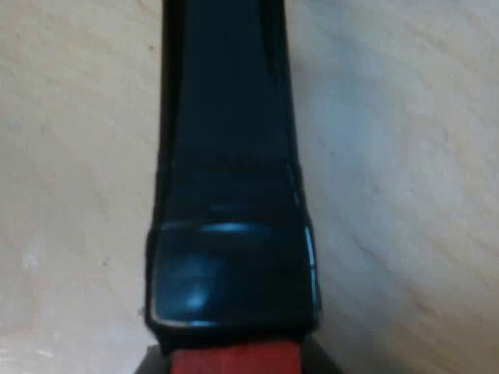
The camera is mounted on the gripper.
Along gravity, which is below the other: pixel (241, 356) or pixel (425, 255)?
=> pixel (425, 255)
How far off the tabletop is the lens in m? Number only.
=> 0.152
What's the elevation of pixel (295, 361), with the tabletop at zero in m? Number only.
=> 0.062
